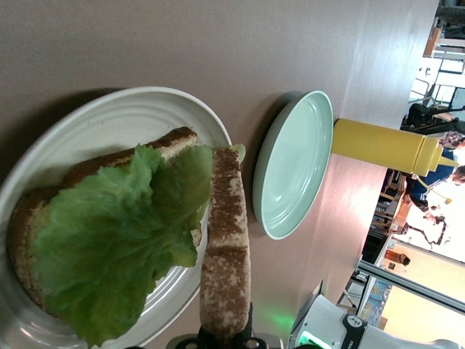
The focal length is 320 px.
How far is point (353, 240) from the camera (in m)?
1.162
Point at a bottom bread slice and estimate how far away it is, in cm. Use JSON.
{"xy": [43, 209], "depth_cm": 15.9}
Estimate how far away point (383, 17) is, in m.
0.612
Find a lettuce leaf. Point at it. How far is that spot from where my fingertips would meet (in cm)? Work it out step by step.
Where the fingertips would meet: at (230, 320), depth ≈ 16.4 cm
Lettuce leaf: at (116, 237), depth ≈ 17.5 cm
Forward = object depth - fingertip depth = 17.5 - 16.4 = 1.1 cm
Right of the fingertips ≈ -6.3 cm
Down from the fingertips ≈ -4.2 cm
Distance = sqrt(forward^2 + right^2 + down^2) = sqrt(1.1^2 + (-6.3)^2 + (-4.2)^2) = 7.7 cm
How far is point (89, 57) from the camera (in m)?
0.178
